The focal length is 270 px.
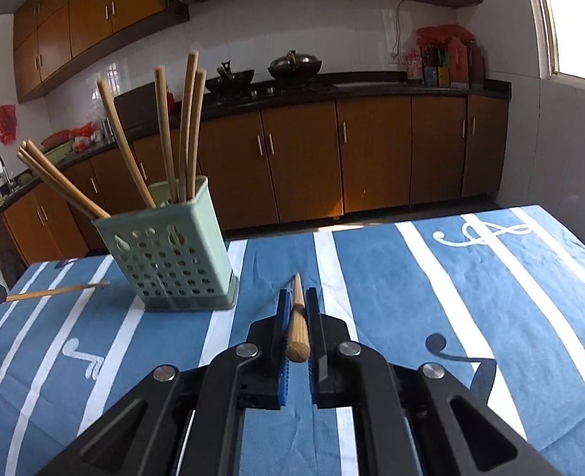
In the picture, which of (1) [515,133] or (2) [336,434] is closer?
(2) [336,434]

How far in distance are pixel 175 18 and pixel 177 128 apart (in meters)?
0.872

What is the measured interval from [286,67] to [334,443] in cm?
154.9

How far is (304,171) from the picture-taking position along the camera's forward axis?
142.0 cm

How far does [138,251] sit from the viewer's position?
254 millimetres

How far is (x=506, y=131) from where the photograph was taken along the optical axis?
122.6 centimetres

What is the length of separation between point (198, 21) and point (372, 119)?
1.412 m

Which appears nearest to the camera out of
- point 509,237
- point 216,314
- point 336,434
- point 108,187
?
point 336,434

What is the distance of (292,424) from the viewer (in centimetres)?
18.3

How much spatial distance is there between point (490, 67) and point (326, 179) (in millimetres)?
1447

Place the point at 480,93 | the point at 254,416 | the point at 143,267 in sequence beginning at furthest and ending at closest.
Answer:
the point at 480,93 → the point at 143,267 → the point at 254,416

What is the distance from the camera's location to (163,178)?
1400mm

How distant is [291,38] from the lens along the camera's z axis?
145.4cm

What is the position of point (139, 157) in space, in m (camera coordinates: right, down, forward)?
(-0.880, -0.454, 1.316)

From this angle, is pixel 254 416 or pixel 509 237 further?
pixel 509 237

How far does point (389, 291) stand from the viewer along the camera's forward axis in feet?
0.966

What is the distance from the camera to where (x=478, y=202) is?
1.549 metres

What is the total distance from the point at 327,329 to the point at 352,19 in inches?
79.97

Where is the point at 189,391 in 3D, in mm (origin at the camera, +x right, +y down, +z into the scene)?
(-31, 47, 68)

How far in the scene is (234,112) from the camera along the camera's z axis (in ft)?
4.027

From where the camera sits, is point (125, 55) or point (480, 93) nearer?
point (480, 93)

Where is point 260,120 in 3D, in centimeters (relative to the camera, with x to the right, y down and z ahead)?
(-16.2, -58.7, 125.7)

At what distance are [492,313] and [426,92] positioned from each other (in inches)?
53.32
